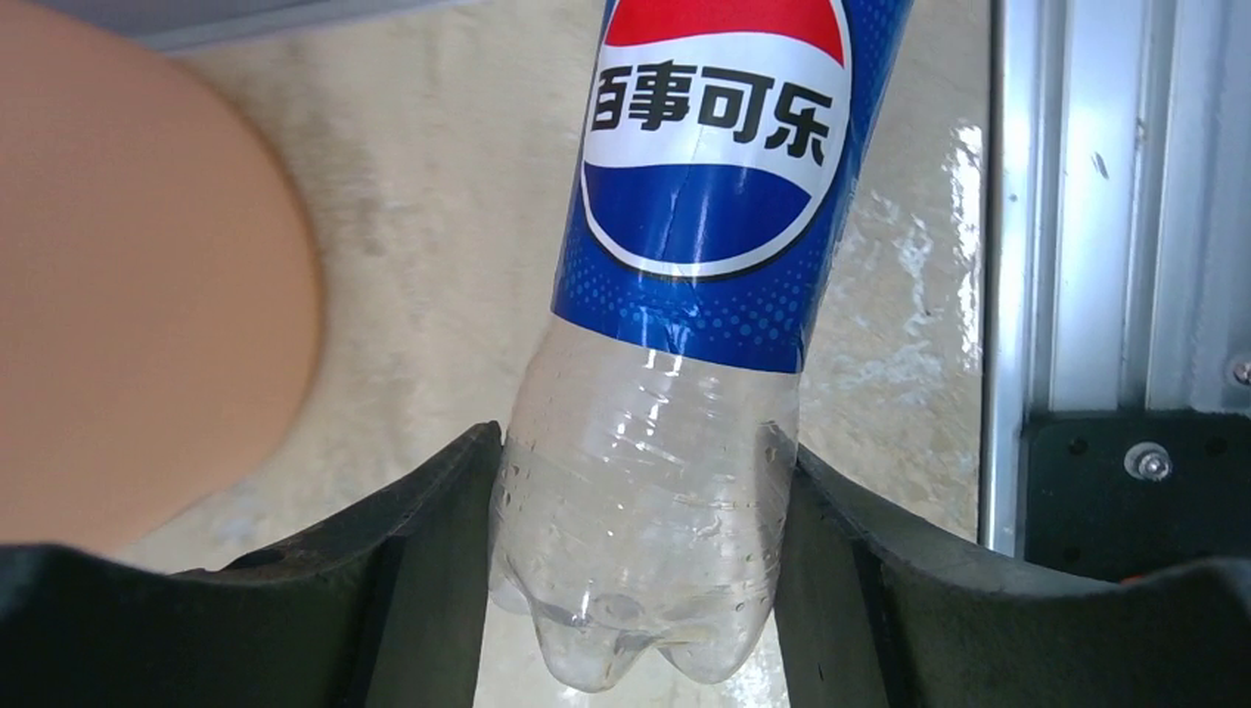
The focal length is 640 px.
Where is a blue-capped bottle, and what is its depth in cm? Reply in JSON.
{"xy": [741, 81], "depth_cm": 9.7}
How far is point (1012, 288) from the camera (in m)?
0.220
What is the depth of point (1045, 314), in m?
0.219
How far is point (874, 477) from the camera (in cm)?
24.8
